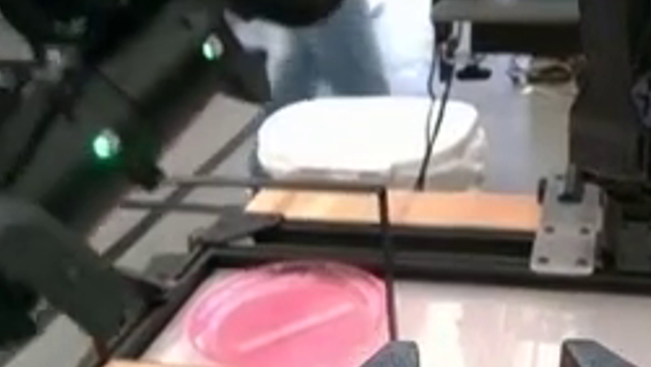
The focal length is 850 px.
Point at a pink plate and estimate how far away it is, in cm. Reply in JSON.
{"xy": [287, 318], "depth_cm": 68.0}
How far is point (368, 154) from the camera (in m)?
1.478
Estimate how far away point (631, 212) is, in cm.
67.3
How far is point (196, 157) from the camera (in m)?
3.274
